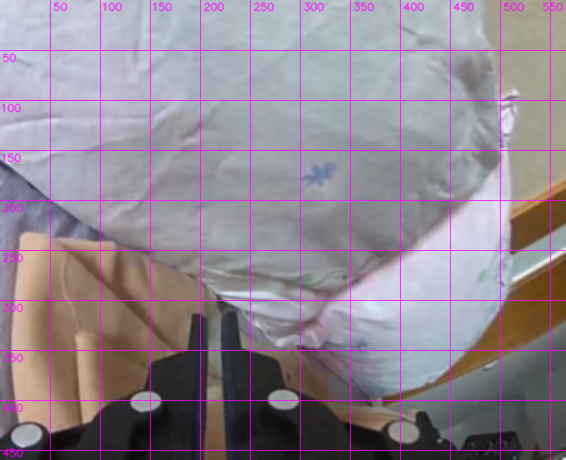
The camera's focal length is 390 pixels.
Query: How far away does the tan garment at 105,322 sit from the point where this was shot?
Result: 16.6 cm
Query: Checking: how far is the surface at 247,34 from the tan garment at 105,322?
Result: 14.5 cm
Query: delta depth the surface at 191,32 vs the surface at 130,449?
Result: 7.3 cm
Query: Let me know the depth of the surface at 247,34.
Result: 14.3 cm
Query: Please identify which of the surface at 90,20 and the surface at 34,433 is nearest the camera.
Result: the surface at 34,433
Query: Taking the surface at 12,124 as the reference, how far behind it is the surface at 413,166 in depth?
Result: 12.3 cm
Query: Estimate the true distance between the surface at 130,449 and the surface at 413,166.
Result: 24.4 cm
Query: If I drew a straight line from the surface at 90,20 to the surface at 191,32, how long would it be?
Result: 4.0 cm
